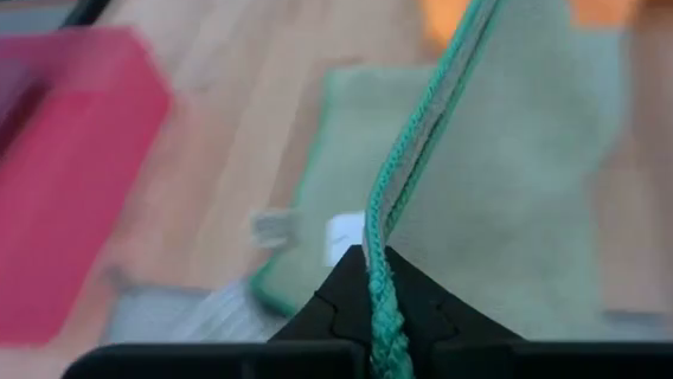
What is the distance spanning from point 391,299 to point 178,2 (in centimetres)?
46.4

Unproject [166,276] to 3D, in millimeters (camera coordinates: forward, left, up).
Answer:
(267, 120, -61)

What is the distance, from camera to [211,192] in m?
0.292

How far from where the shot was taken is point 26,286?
242 mm

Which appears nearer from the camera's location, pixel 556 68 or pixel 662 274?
pixel 662 274

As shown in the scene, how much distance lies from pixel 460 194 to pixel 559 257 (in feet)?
0.212

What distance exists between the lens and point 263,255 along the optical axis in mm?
253

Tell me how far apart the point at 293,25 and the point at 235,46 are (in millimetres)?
59

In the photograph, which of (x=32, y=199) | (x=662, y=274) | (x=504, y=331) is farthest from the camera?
(x=32, y=199)

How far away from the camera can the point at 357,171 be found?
0.876ft

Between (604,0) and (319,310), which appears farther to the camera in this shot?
(604,0)

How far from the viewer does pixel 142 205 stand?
0.999ft

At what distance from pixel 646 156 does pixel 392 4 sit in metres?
0.229

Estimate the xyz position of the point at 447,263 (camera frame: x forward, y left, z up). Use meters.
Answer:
(0.221, -0.064, -0.043)

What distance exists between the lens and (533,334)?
195 millimetres

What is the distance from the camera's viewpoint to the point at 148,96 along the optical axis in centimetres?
32.8

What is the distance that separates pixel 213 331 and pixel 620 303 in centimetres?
22.2

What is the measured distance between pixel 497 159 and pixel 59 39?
377 millimetres

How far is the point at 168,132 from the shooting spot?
1.108 ft

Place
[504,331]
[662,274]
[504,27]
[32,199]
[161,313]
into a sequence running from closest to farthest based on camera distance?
[504,331], [662,274], [161,313], [504,27], [32,199]

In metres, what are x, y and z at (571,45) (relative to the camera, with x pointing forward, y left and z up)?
(0.270, -0.165, 0.101)

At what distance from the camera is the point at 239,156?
302mm

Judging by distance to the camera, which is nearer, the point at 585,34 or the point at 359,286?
the point at 359,286
